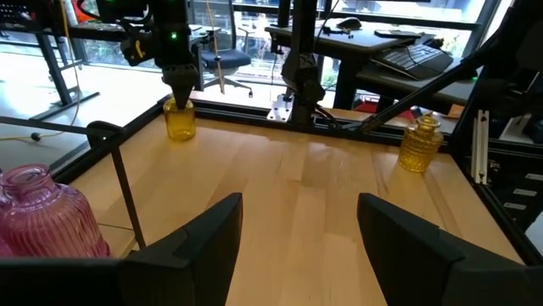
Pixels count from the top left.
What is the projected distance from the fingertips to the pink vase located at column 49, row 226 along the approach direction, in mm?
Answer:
Close to 98 mm.
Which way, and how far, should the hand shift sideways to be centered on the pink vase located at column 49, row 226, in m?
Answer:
Roughly 0.199 m to the left for the pink vase located at column 49, row 226.
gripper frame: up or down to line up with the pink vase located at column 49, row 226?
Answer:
For pointing at the pink vase located at column 49, row 226, the required vertical shift in the gripper's own frame is down.
